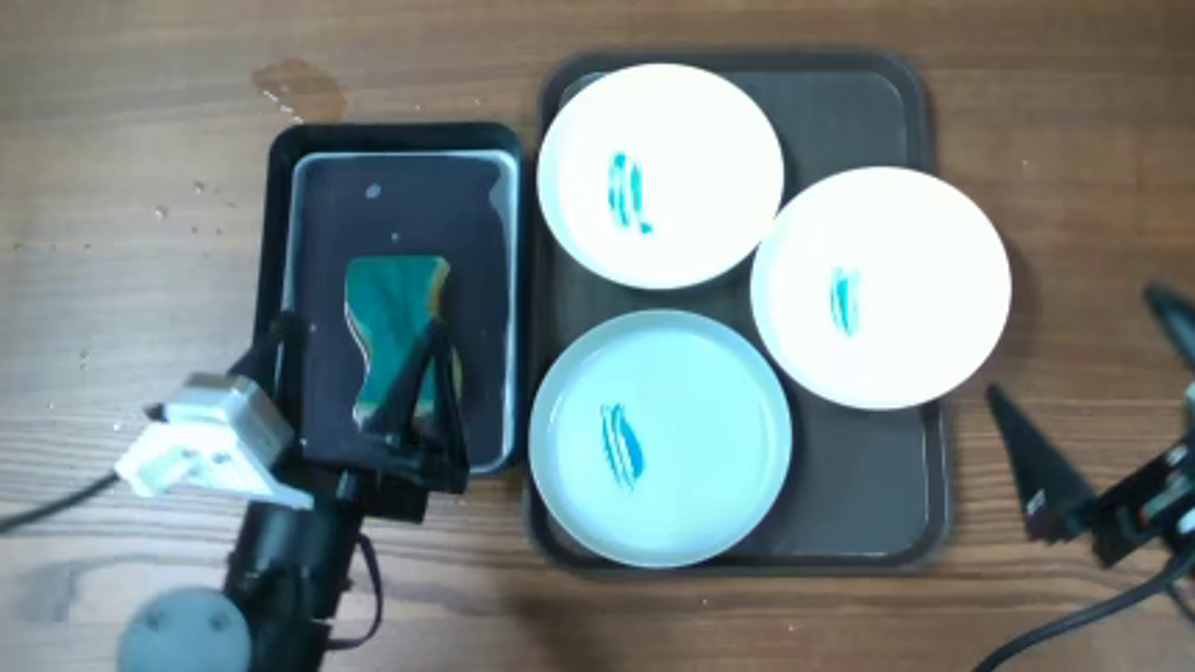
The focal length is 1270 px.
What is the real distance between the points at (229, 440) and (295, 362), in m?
0.07
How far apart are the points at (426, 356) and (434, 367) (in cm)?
1.4
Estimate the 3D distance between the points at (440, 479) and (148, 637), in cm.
15.3
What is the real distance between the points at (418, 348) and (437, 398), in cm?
3.1
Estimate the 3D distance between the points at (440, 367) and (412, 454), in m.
0.06
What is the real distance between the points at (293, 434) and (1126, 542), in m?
0.44
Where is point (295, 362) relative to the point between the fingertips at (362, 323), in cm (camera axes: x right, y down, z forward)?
-4.3, 2.2, 2.3
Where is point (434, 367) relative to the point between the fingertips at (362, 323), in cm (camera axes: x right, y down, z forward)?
4.4, 2.3, -2.4
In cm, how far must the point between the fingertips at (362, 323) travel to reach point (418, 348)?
5.6
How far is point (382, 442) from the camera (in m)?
0.60
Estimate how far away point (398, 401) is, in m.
0.62
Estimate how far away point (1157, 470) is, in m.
0.57
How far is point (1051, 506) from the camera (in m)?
0.57
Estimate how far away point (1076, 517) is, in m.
0.56
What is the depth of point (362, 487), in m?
0.61
